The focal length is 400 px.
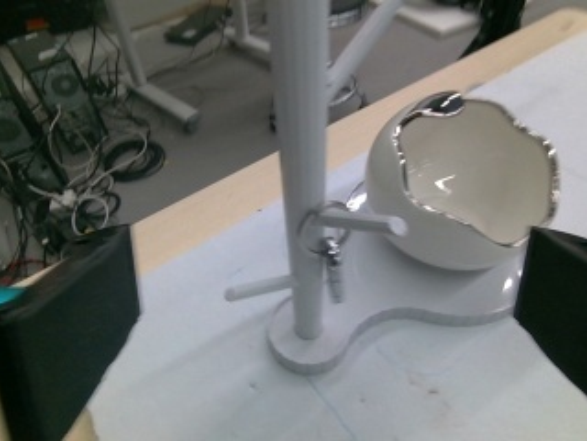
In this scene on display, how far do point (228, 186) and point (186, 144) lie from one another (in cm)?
109.9

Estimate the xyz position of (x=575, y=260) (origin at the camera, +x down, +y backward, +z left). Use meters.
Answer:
(0.008, -0.078, -0.055)

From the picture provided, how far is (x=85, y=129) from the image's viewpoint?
141.2 centimetres

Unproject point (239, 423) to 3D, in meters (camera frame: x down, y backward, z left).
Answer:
(0.129, -0.252, 0.035)

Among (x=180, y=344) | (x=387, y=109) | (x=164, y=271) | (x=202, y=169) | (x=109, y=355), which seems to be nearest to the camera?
(x=109, y=355)

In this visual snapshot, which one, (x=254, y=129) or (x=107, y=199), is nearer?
(x=107, y=199)

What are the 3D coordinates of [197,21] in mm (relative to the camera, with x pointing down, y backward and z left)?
(-1049, -2079, 508)

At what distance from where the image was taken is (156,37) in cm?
204.5

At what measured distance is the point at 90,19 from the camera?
2.00m

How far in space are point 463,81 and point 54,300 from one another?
1.950 ft

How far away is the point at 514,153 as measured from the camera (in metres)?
0.31

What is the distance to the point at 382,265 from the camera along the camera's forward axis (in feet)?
1.03

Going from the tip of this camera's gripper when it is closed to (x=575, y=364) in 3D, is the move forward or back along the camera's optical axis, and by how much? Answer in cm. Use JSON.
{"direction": "back", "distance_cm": 3.6}

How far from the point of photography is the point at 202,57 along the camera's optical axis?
188.8 centimetres

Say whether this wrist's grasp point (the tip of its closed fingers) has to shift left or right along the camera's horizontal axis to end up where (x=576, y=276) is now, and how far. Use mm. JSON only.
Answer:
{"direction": "right", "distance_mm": 47}

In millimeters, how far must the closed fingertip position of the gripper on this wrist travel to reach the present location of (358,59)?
85

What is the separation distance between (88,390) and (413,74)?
190.3cm

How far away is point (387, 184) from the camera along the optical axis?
270 millimetres

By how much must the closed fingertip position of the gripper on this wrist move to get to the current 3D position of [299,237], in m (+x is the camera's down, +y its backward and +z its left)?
(0.001, -0.086, 0.004)

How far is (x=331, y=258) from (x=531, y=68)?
0.49 meters

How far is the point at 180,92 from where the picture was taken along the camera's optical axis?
5.537 ft

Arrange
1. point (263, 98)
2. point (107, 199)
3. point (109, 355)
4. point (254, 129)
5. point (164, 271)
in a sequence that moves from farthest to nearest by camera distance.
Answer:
1. point (263, 98)
2. point (254, 129)
3. point (107, 199)
4. point (164, 271)
5. point (109, 355)

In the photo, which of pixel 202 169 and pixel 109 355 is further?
pixel 202 169

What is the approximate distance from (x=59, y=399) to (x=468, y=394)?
265 mm

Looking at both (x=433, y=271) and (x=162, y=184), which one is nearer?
(x=433, y=271)

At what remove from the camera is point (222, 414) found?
0.26 metres

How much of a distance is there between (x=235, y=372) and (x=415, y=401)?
0.397ft
